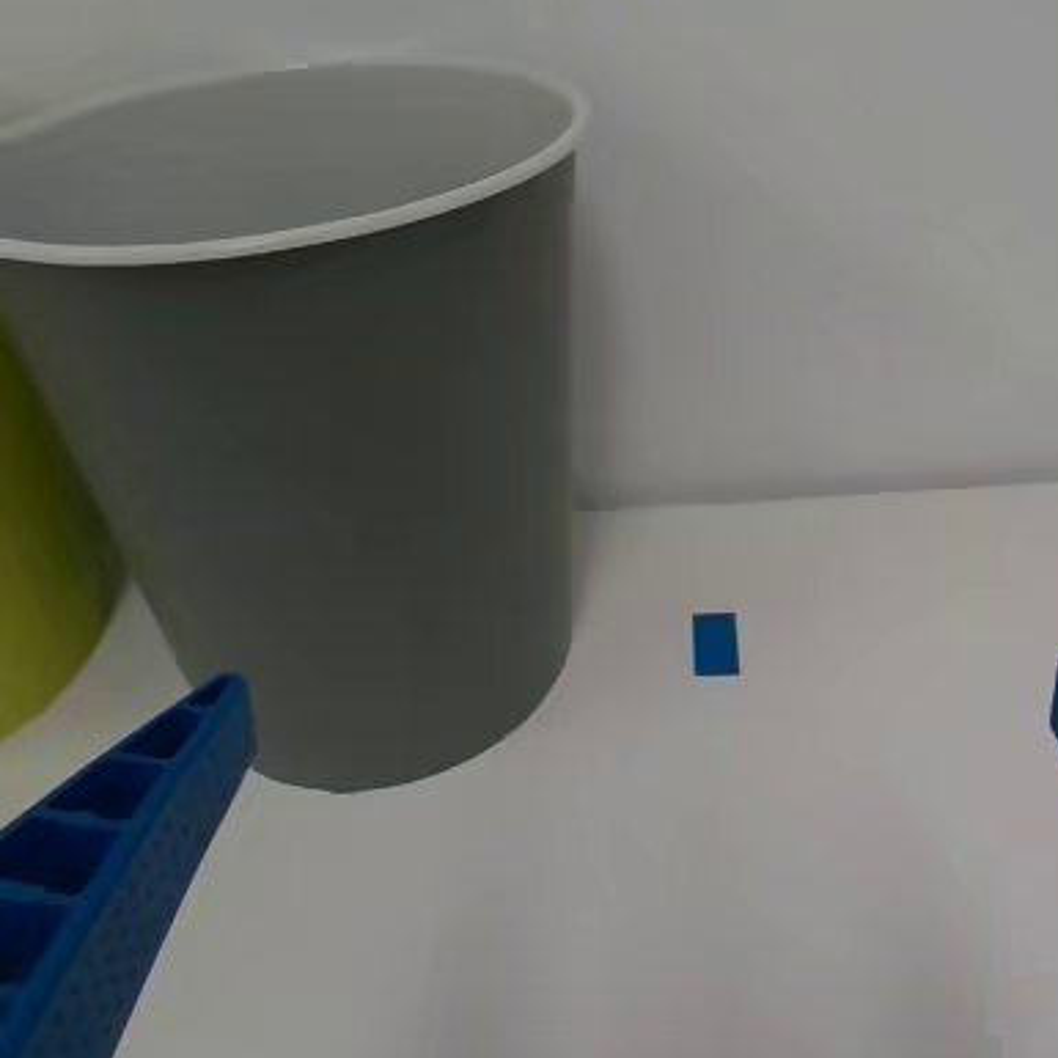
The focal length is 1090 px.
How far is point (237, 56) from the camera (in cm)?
44.5
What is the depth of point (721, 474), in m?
0.559
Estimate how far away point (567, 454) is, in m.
0.414
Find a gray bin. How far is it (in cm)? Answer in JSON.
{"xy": [344, 518], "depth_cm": 33.4}
